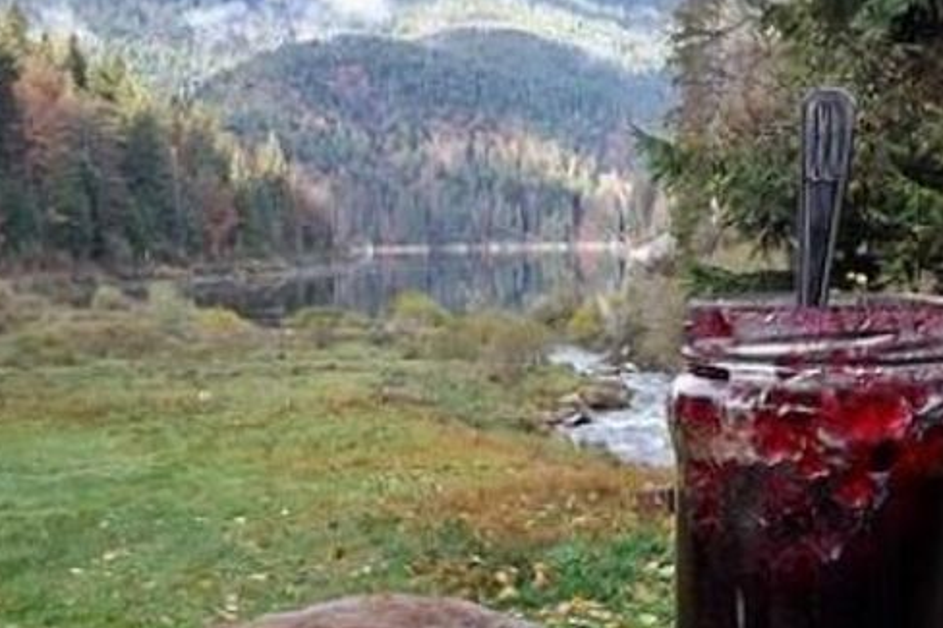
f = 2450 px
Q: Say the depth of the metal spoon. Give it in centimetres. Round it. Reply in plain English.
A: Relative to the camera, the metal spoon sits at a depth of 51 centimetres.
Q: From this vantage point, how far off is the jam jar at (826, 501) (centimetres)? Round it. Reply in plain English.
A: The distance between the lens and the jam jar at (826, 501) is 48 centimetres.
